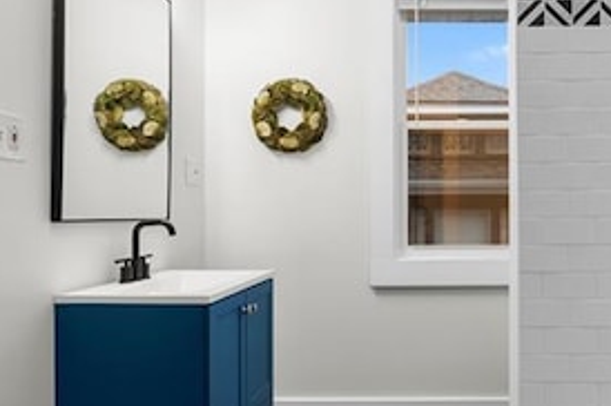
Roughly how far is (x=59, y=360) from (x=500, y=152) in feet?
7.00

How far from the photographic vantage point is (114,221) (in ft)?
8.23

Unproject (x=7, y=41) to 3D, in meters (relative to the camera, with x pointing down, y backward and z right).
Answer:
(-0.40, -1.93, -0.72)

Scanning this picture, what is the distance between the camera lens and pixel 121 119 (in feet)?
8.19

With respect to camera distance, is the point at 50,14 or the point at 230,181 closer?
the point at 50,14

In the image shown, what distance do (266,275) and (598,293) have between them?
1.32 m

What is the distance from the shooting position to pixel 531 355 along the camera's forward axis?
1.67 meters

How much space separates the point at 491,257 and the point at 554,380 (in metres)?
1.59

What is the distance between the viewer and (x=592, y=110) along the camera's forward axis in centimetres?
165

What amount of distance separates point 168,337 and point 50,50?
865 mm

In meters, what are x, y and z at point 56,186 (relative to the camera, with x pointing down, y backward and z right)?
(-0.04, -2.12, -0.67)

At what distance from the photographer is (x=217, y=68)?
3405 mm

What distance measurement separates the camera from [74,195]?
7.27 ft

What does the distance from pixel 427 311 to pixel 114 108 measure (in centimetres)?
163

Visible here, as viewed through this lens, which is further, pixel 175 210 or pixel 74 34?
pixel 175 210

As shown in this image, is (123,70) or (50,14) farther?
(123,70)

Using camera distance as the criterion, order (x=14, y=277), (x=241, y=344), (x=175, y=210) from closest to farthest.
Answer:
1. (x=14, y=277)
2. (x=241, y=344)
3. (x=175, y=210)

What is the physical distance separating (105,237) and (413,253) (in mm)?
1454

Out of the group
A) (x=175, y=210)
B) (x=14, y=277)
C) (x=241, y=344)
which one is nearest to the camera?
(x=14, y=277)

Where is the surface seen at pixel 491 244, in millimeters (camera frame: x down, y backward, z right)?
(201, -3337, 909)

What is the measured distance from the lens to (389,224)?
3245 millimetres

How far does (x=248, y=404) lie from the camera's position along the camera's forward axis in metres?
2.40

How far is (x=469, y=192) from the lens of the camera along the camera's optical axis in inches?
133
